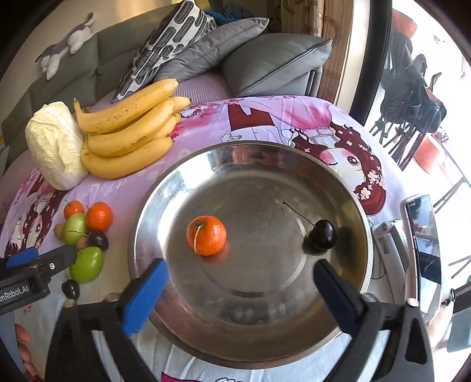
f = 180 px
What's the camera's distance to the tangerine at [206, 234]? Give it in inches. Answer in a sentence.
The tangerine at [206, 234] has a depth from the camera of 6.1 in.
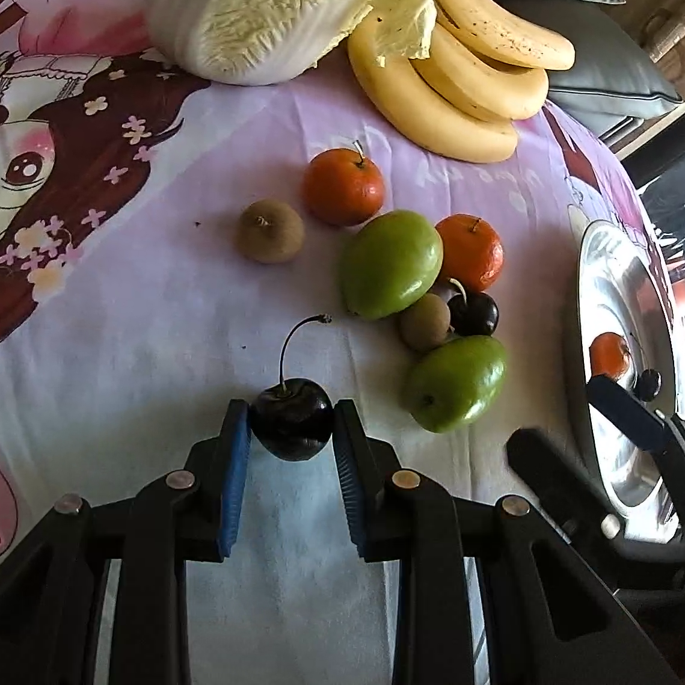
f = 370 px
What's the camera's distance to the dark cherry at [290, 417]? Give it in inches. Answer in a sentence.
The dark cherry at [290, 417] has a depth from the camera of 4.5 in.
